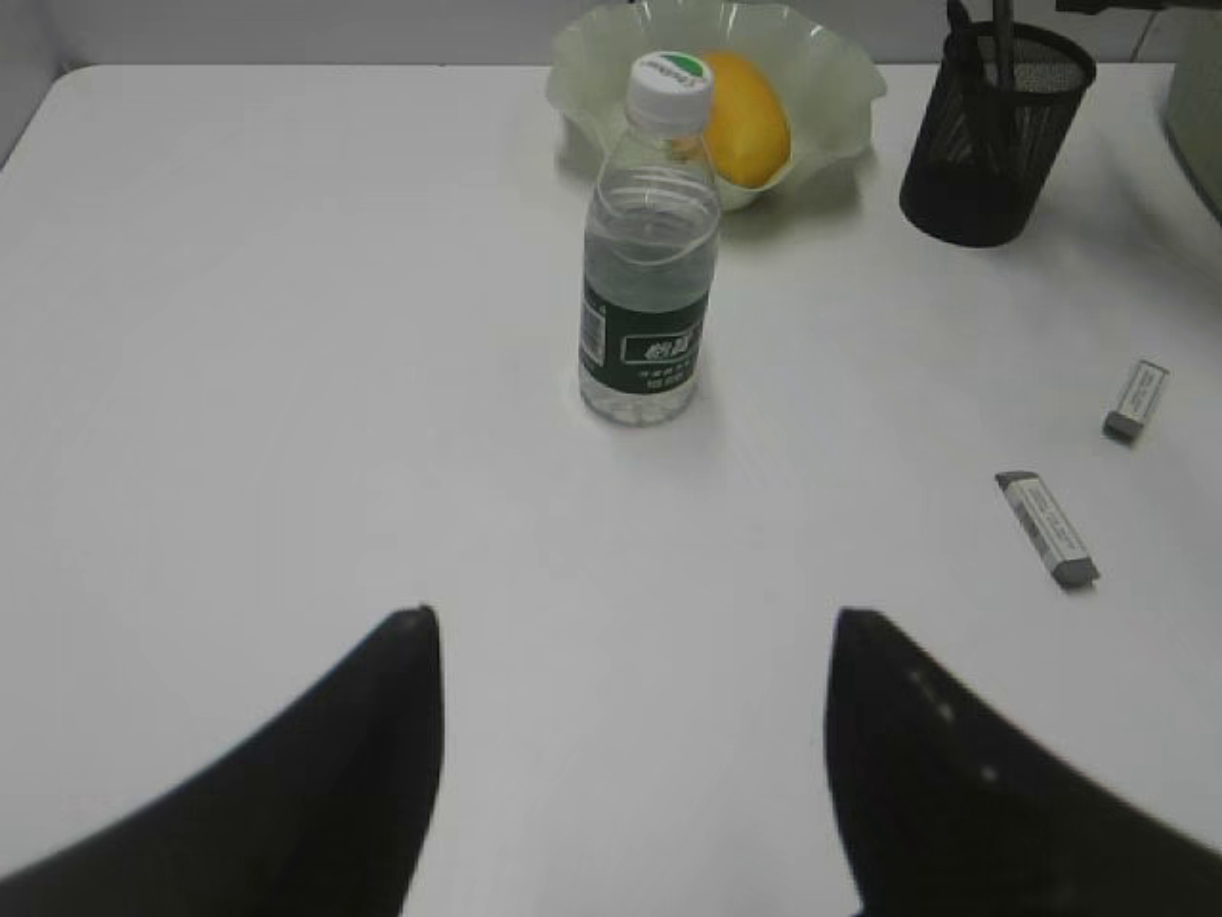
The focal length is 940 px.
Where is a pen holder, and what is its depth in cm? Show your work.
Location: (991, 123)
Endpoints: (926, 109), (1063, 143)
Size in the image = √((1063 - 926)² + (143 - 109)²) = 141 px
Actual size ≈ 7.6 cm
Distance from the camera = focal length × actual size / size in the image = 940 × 7.6 / 141 = 50.7 cm
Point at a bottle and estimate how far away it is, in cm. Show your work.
Location: (652, 285)
Endpoints: (586, 233), (717, 245)
Size in the image = √((717 - 586)² + (245 - 233)²) = 132 px
Actual size ≈ 5.5 cm
Distance from the camera = focal length × actual size / size in the image = 940 × 5.5 / 132 = 39.2 cm
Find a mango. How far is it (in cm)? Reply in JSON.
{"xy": [745, 115], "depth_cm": 55.6}
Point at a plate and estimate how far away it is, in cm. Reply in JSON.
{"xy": [842, 86], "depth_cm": 60.2}
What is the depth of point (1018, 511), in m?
0.435
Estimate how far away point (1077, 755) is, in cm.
36.2
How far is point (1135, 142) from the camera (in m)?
0.656
